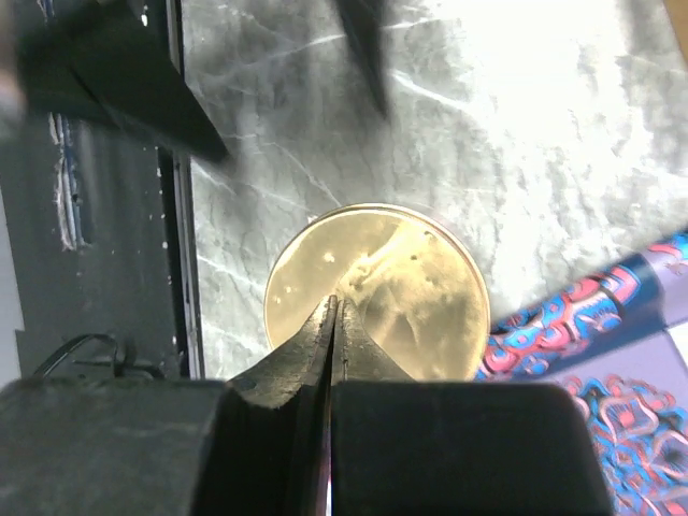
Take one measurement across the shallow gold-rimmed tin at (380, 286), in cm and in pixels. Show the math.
True size ≈ 8.0 cm
Endpoints: (276, 263), (488, 311)
Size in pixels = √((488 - 276)² + (311 - 263)²) = 217 px
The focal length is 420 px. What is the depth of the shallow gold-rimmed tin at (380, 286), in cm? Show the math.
Depth = focal length × true size / size in pixels = 420 × 8.0 / 217 = 15.5 cm
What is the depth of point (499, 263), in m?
0.20
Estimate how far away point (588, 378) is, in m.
0.20
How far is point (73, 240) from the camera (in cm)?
25.7
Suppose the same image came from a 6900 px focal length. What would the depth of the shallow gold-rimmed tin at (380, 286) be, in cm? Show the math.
Depth = focal length × true size / size in pixels = 6900 × 8.0 / 217 = 254.4 cm
